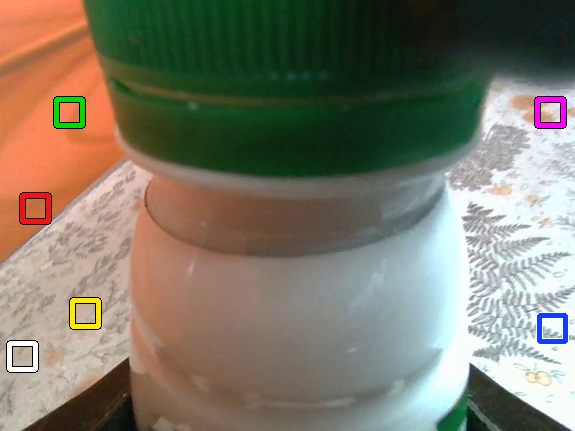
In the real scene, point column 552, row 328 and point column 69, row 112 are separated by 0.645 meters, point to point.
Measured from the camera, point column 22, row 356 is 0.335 meters away.
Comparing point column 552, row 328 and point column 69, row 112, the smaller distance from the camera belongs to point column 552, row 328.
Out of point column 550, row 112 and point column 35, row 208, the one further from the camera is point column 35, row 208.
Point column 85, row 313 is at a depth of 0.358 meters.
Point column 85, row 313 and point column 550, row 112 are 0.551 meters apart.
